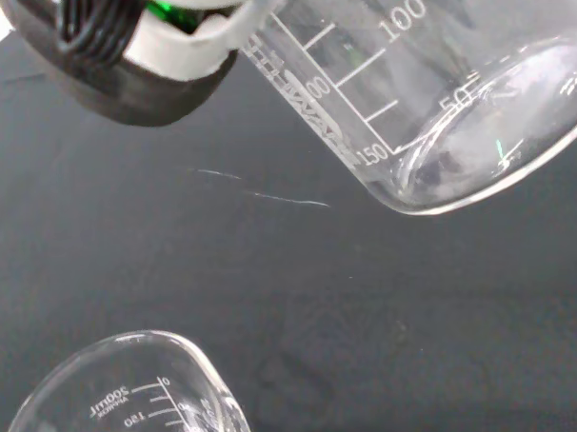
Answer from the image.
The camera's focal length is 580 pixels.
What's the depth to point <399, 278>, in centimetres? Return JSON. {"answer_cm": 33.5}
